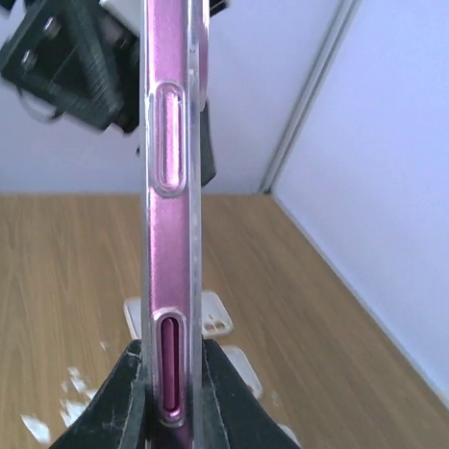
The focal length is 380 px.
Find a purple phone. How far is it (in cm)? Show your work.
Position in the image: (175, 24)
Edge pixels: (143, 230), (200, 230)
Span in the image = 200 - 143 = 57 px
True span ≈ 1.1 cm
Distance = focal length × true span / span in the image = 380 × 1.1 / 57 = 7.3 cm
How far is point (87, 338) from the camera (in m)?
0.492
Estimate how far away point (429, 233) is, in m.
0.582
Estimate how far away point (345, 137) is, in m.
0.730
